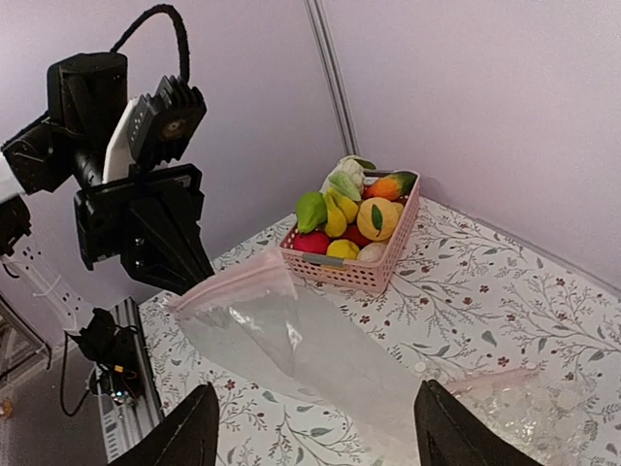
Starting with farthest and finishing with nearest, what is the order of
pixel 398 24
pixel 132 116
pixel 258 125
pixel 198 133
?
pixel 258 125
pixel 198 133
pixel 398 24
pixel 132 116

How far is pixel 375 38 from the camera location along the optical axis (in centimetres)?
62.8

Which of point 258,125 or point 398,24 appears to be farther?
point 258,125

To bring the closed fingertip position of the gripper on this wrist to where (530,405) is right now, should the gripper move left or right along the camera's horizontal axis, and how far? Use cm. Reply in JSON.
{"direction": "right", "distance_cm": 28.7}

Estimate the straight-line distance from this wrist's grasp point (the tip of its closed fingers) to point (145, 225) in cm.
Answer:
15.1

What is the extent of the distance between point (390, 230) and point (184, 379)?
0.452 metres

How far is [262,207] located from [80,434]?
0.700 meters

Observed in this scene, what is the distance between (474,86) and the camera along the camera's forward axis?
50.1 cm

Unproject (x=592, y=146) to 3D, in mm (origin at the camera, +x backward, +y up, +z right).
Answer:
(-362, 128, 422)

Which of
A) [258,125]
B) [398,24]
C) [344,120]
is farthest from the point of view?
[344,120]

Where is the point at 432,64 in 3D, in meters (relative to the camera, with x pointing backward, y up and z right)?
(-0.551, 0.319, 0.230)

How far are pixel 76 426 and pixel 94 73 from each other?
0.657m

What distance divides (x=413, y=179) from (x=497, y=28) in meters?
0.351

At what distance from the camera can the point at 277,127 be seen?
2.631 feet

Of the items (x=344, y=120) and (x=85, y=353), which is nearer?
(x=85, y=353)

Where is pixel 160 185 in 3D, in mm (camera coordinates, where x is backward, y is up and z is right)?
(-211, 31, -104)

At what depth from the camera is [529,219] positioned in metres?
0.541

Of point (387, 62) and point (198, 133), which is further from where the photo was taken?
point (198, 133)

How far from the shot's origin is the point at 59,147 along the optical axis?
228 mm

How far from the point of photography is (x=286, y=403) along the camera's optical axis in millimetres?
447

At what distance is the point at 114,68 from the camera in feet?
0.640

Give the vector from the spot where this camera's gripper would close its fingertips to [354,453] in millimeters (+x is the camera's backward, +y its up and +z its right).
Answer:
(-268, -236, 54)

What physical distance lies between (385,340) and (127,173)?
0.432 m

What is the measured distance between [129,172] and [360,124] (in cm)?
74.6

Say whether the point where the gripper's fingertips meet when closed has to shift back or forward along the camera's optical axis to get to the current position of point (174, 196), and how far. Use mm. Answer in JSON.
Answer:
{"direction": "forward", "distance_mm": 117}

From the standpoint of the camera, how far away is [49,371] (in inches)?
23.59

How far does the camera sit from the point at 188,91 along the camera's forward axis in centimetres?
16.0
